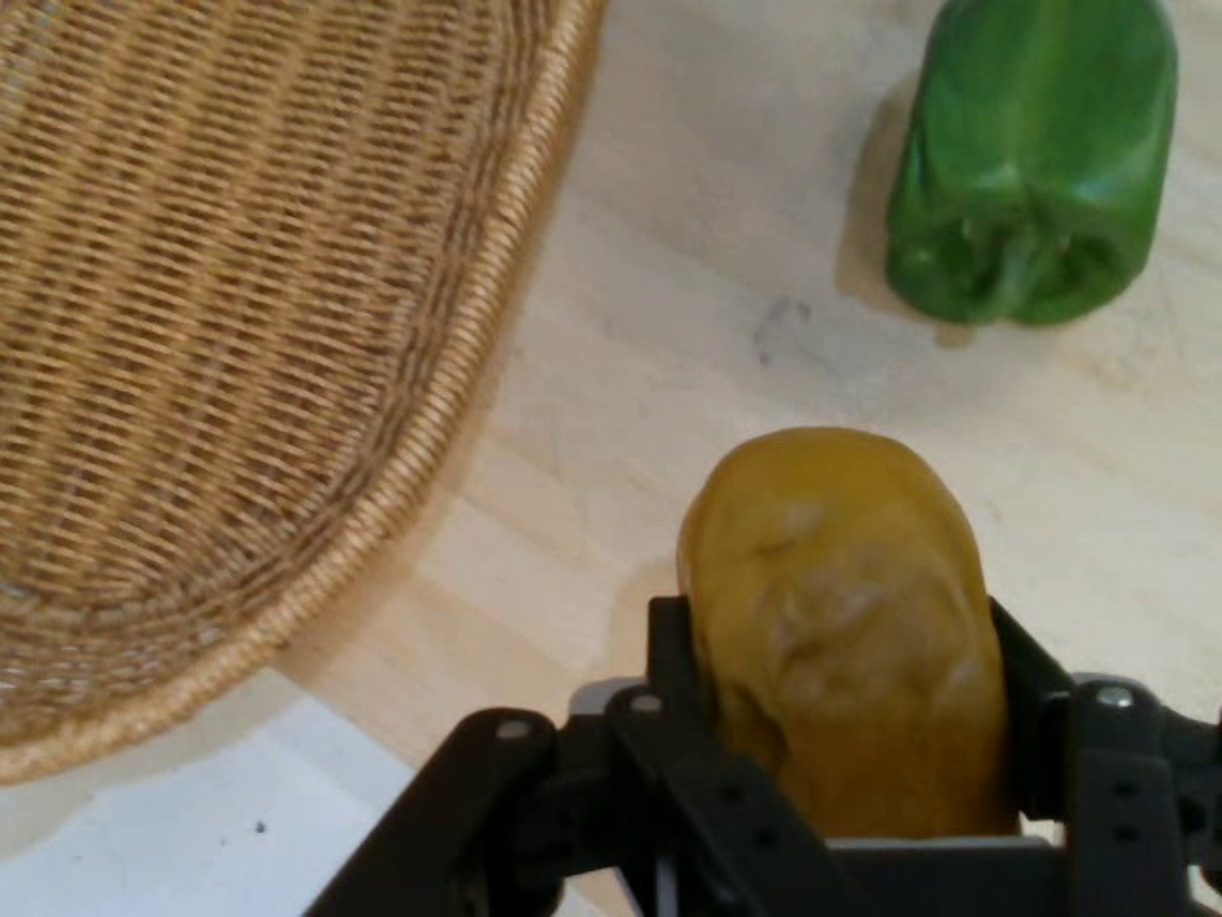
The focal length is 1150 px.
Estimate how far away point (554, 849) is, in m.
0.131
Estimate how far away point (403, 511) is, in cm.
26.6
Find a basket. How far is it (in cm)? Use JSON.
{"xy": [230, 342], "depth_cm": 34.5}
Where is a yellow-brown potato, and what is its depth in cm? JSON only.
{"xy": [841, 623], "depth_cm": 15.2}
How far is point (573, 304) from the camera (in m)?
0.343
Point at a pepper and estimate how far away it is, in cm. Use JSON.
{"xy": [1032, 163], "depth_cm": 26.6}
